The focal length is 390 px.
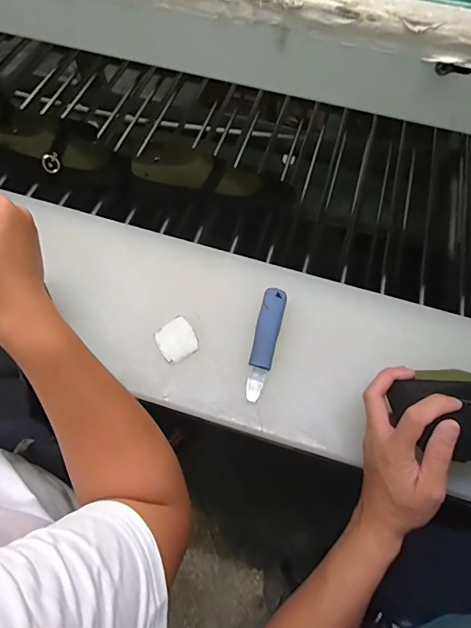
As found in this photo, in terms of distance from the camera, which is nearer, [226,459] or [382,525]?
[382,525]

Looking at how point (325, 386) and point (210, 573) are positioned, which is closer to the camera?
point (325, 386)

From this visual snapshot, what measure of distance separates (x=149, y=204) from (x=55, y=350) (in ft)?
1.64

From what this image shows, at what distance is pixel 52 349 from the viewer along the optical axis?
12.28 inches

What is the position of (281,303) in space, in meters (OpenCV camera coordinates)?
(0.063, -0.015, 0.537)

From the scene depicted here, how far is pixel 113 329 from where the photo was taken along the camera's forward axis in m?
0.53

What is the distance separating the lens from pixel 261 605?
39.41 inches

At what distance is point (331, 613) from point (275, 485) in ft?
2.23

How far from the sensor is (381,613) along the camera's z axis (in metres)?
0.48

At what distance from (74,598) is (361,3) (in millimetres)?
474

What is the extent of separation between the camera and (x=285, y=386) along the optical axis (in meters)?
0.50

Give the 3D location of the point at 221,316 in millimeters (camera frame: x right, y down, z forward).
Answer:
(-19, 4, 544)

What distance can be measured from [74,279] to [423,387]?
0.47 meters

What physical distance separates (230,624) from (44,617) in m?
1.01

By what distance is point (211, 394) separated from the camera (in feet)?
1.62

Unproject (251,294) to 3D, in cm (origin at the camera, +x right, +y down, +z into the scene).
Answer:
(2.2, -2.8, 55.7)

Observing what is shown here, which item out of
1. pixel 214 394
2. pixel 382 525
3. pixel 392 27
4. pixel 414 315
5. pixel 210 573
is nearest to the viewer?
pixel 392 27

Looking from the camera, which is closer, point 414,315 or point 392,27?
point 392,27

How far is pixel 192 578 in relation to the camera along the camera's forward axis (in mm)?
1033

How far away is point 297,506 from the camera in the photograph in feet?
3.40

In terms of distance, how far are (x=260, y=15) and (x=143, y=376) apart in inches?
15.67

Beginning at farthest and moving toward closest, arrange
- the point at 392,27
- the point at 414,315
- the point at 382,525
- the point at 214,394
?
1. the point at 414,315
2. the point at 214,394
3. the point at 382,525
4. the point at 392,27

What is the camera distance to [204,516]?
1068 millimetres
